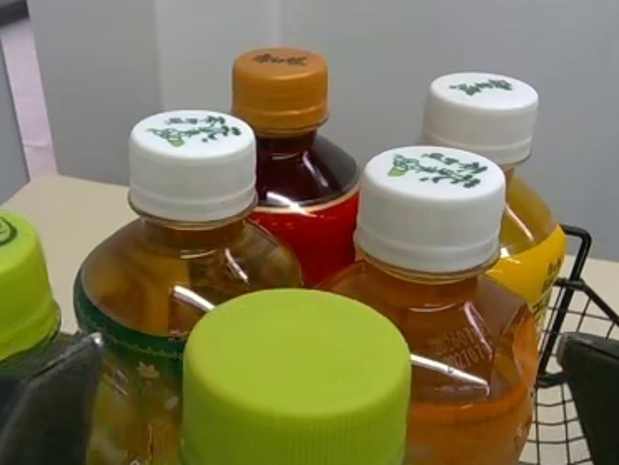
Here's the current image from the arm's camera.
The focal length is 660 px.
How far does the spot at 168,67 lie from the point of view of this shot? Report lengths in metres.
0.836 m
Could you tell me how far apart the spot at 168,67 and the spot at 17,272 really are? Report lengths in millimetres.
766 mm
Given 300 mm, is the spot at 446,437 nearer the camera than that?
yes
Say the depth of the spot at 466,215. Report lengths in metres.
0.140 m
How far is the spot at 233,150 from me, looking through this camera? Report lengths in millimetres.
147 mm
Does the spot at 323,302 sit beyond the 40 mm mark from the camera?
yes
